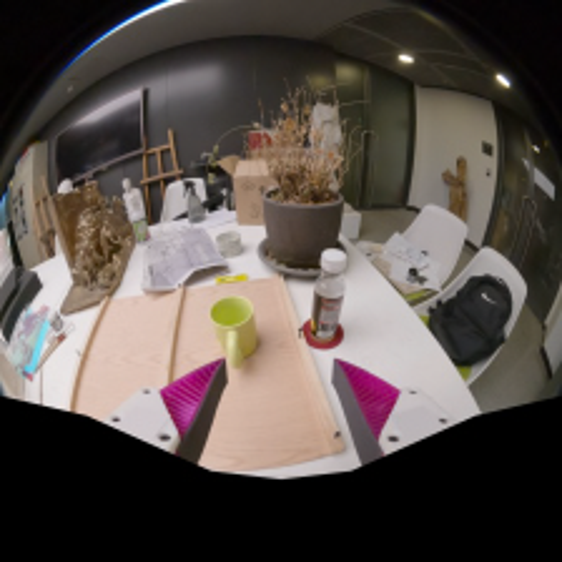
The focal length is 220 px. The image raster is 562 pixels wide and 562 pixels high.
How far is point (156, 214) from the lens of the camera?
2.255 metres

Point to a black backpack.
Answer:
[472,319]

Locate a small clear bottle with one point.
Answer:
(329,297)

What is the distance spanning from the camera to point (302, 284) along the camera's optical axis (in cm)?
58.3

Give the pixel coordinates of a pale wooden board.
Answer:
(212,360)

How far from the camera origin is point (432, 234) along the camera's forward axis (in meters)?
1.099

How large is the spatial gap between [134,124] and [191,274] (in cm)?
232.5

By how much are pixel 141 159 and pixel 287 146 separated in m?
2.278

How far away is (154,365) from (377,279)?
2.017ft

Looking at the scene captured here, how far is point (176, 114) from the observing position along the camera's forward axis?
5.419 ft

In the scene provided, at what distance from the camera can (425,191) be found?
3025mm

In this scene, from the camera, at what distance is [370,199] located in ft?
10.578

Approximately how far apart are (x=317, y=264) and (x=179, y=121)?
2370mm

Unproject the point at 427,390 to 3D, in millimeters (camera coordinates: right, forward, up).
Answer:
(283, 312, -215)

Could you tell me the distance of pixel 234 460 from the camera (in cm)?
23.7

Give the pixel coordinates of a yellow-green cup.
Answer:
[234, 324]

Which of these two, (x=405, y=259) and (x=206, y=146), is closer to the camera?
(x=405, y=259)

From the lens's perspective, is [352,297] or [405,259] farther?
[405,259]

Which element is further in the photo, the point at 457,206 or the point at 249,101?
the point at 457,206

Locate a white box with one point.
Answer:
[352,224]

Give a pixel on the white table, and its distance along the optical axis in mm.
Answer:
[402,322], 464 mm

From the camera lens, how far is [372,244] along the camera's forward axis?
1.325m

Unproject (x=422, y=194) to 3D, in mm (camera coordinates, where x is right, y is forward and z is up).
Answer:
(2512, 3102, 1528)
